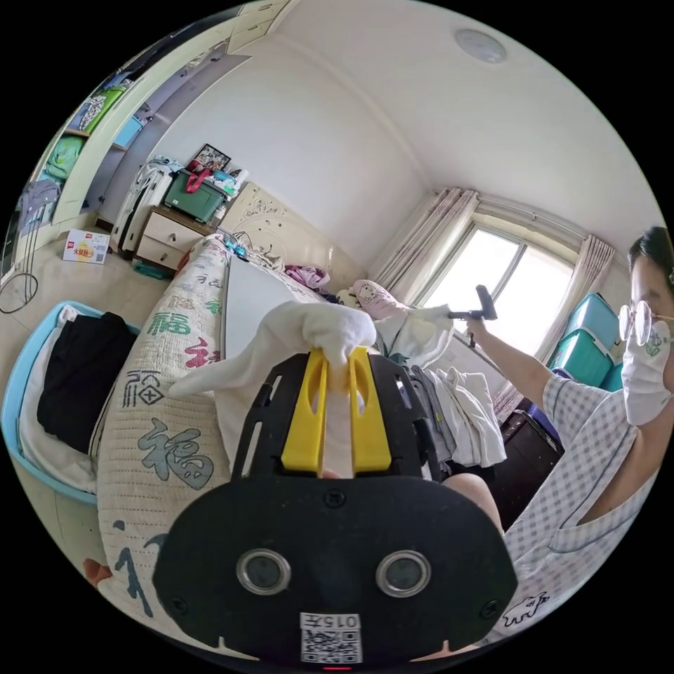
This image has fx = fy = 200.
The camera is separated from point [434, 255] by 209.6 centimetres.
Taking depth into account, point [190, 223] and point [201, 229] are 11.1 centimetres apart.
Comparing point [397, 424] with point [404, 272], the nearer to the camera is point [397, 424].
